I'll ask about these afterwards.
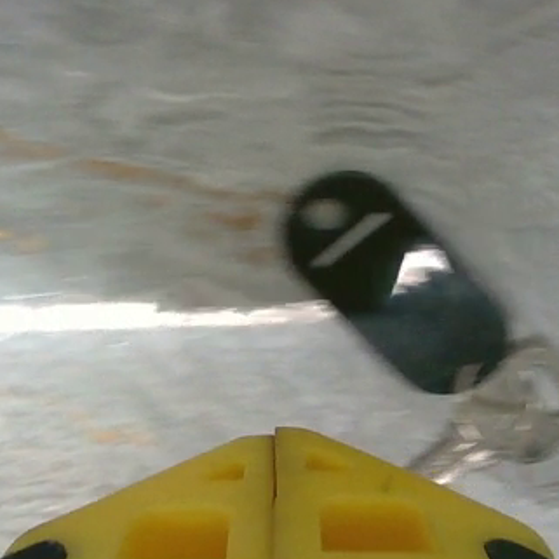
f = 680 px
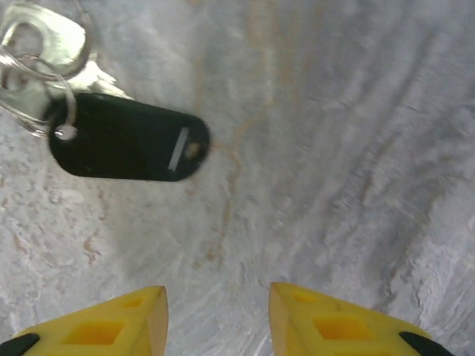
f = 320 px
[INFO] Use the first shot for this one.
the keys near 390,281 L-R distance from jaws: right: 2.1 cm
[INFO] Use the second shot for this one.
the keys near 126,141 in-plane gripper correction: left: 2.6 cm / up: 4.4 cm
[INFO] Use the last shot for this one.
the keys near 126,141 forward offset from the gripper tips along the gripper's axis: 1.4 cm
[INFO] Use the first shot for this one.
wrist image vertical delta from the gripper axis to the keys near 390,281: up: 1.0 cm
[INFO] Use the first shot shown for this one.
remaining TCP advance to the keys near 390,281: 3.2 cm
